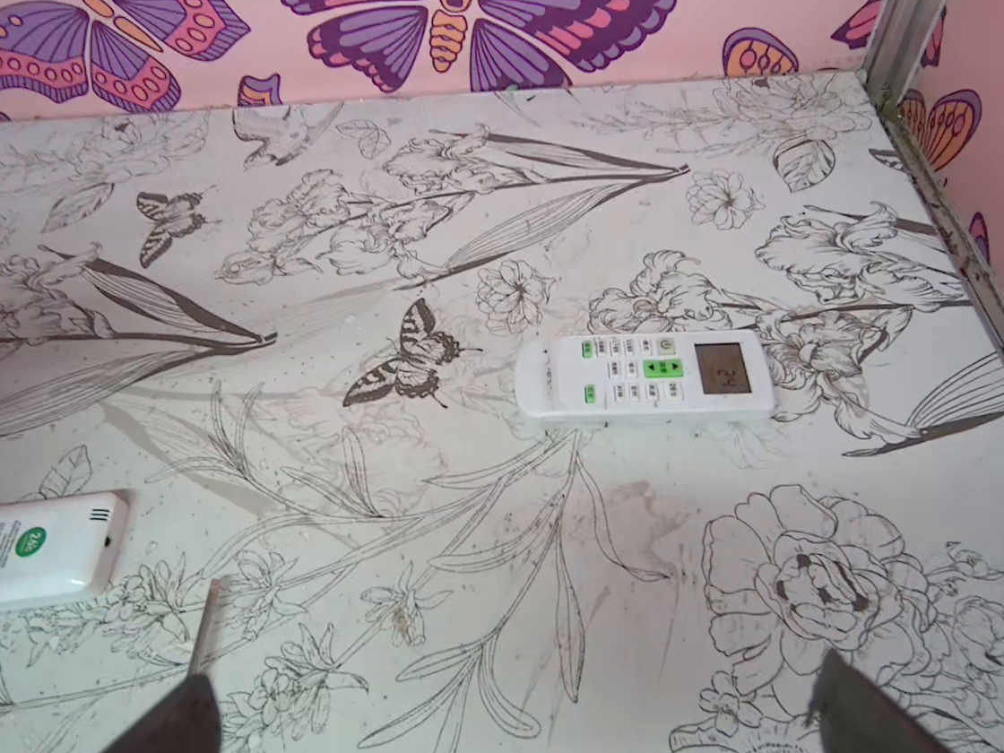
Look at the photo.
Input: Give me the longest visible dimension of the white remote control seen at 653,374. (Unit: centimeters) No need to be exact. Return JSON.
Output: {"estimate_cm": 15}
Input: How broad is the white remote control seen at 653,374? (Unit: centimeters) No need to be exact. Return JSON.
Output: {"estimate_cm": 5}
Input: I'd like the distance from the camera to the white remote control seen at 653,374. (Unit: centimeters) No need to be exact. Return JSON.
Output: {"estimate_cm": 35}
